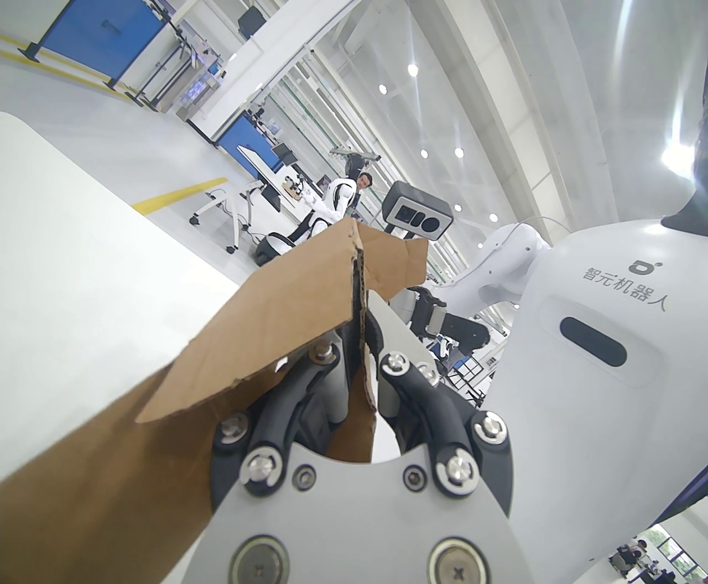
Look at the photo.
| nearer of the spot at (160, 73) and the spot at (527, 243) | the spot at (527, 243) |
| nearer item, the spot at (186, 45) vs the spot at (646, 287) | the spot at (646, 287) |
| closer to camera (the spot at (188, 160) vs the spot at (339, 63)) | the spot at (188, 160) |
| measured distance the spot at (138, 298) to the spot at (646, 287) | 61 centimetres |
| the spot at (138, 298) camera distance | 39 centimetres |
